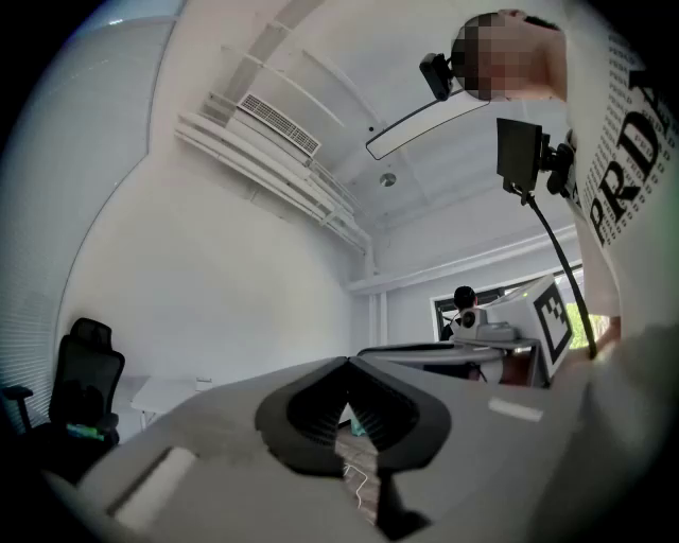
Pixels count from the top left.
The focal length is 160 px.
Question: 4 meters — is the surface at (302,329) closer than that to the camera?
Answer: yep

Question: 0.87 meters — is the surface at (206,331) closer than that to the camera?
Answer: nope

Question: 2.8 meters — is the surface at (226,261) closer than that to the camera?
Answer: yep

